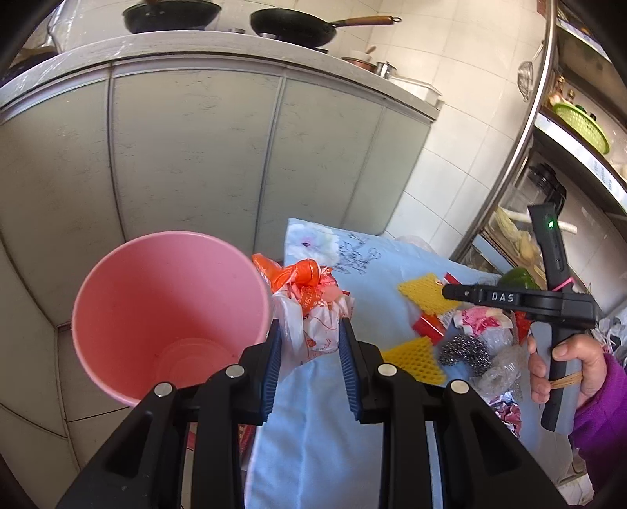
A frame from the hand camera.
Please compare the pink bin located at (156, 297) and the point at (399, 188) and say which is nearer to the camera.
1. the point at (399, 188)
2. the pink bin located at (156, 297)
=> 2
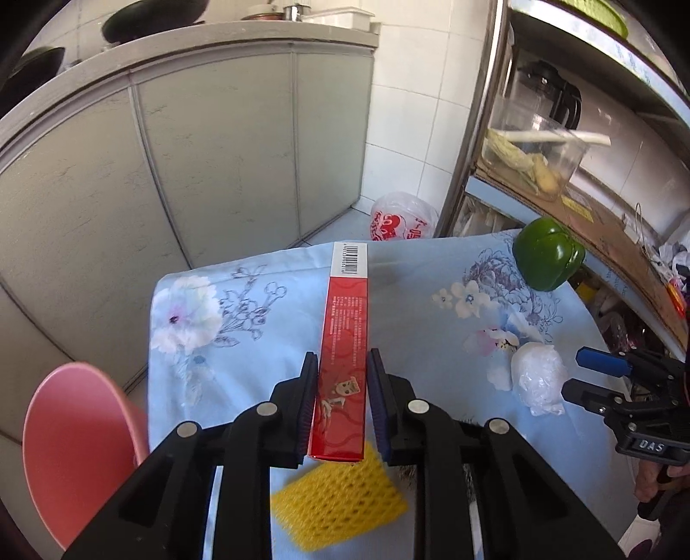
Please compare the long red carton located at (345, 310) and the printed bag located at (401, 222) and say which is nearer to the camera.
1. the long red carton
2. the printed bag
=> 1
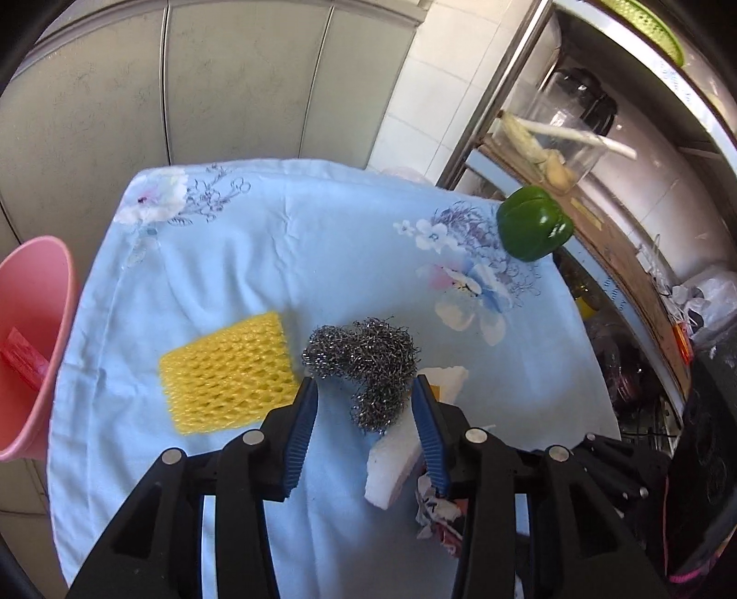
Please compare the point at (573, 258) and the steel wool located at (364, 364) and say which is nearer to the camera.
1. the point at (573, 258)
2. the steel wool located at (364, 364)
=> 2
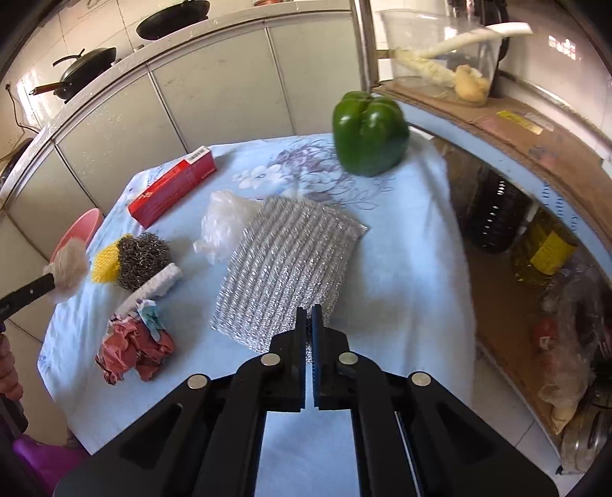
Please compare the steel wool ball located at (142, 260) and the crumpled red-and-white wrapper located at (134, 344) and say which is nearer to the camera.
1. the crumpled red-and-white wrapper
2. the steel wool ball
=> 1
